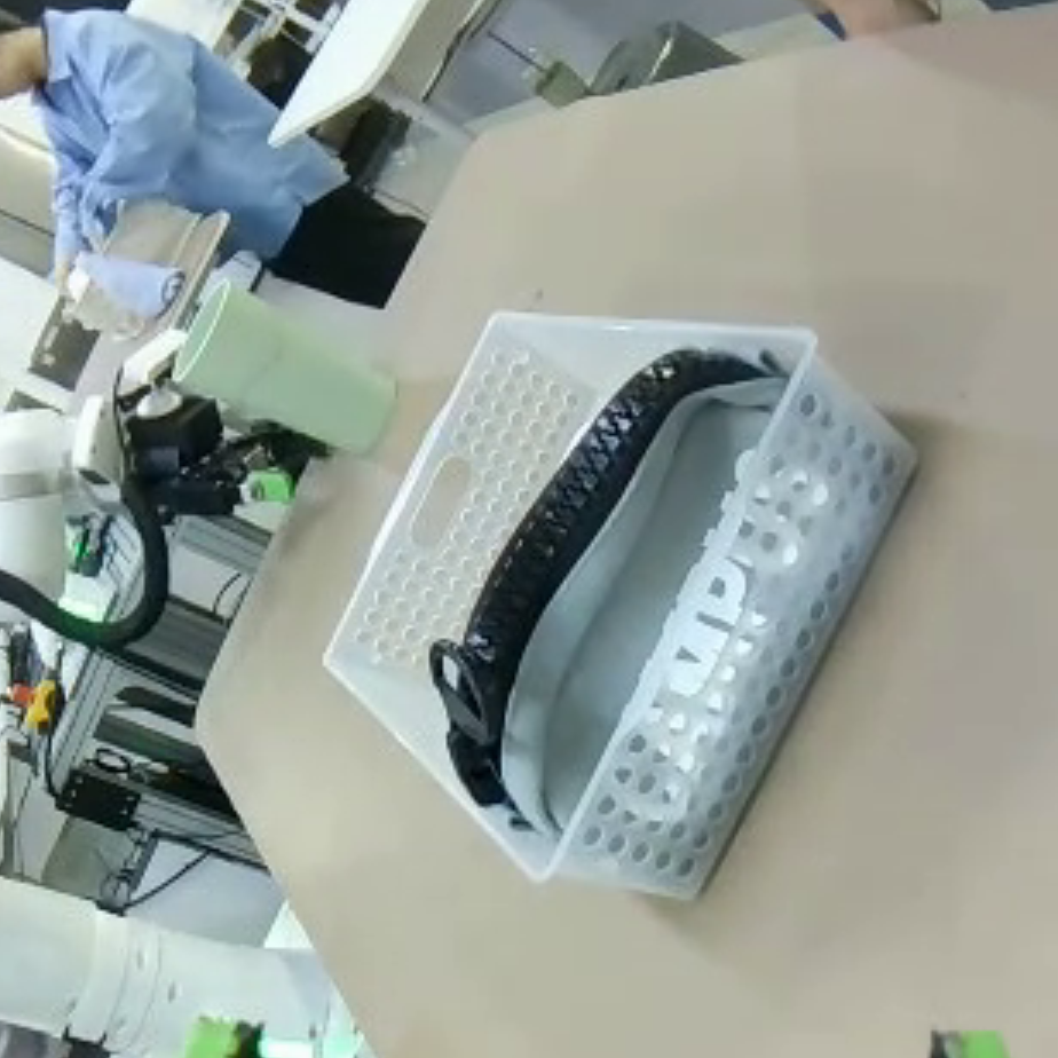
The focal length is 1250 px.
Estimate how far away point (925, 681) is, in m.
0.411
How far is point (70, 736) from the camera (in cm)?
209.8
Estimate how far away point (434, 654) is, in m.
0.454
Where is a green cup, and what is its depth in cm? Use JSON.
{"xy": [259, 362], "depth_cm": 89.2}
